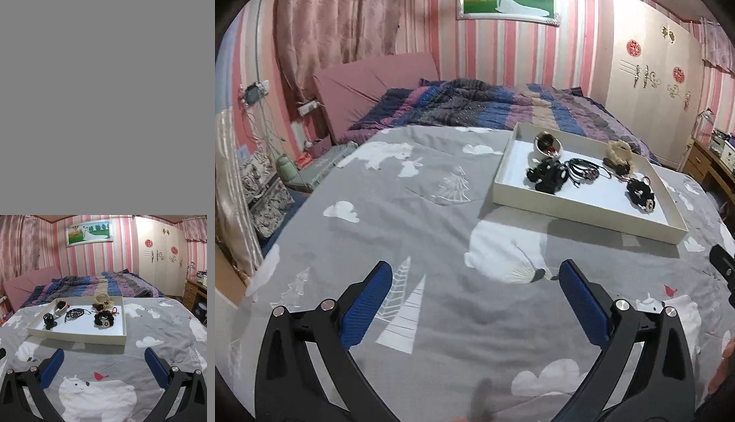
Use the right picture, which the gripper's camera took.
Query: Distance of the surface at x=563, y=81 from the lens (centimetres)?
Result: 218
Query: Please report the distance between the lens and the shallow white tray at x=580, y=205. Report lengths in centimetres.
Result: 23
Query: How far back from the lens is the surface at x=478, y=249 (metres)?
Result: 0.22
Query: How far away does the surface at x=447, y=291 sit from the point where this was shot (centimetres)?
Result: 18
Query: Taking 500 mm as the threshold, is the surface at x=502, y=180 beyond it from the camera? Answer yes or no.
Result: no
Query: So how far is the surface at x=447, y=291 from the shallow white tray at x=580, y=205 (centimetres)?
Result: 18
